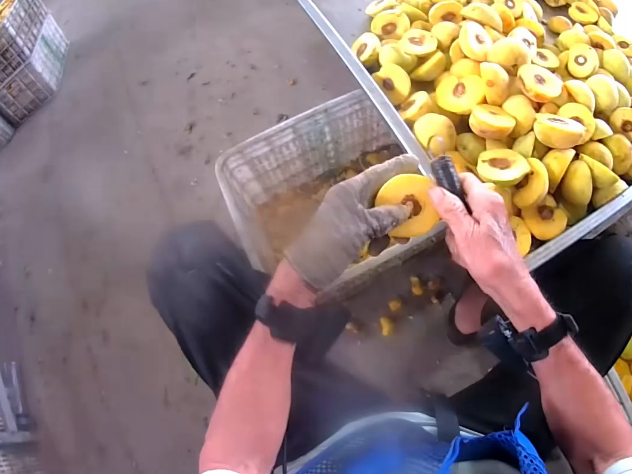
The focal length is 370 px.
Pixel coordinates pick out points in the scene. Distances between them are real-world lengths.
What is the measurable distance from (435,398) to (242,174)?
2.009 ft

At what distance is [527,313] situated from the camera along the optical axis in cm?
29.5

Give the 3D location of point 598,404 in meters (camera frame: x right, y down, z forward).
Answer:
(0.265, 0.165, 0.247)

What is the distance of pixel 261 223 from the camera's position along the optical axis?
97.5 centimetres

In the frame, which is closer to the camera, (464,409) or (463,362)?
(464,409)

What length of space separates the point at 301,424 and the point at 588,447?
34.4 cm

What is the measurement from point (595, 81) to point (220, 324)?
666 mm

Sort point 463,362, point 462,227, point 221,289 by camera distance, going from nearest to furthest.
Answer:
point 462,227 → point 221,289 → point 463,362

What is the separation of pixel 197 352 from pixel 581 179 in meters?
0.548

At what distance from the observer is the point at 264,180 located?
877 millimetres

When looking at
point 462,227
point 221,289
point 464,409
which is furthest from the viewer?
point 464,409

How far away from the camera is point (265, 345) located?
347 mm

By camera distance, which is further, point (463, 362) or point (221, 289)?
point (463, 362)

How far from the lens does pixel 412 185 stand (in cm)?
36.5

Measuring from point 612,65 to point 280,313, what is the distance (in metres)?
0.741

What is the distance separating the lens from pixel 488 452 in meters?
0.311

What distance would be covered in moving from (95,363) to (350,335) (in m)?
0.778

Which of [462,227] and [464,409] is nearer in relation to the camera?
[462,227]

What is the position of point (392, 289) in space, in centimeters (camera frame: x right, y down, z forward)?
(18.4, 12.6, 86.2)

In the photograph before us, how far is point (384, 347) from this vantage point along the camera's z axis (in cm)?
81.7

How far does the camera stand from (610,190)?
406 mm

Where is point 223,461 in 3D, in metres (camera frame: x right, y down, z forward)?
(-0.102, 0.220, 0.309)

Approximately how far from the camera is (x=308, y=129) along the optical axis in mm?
782
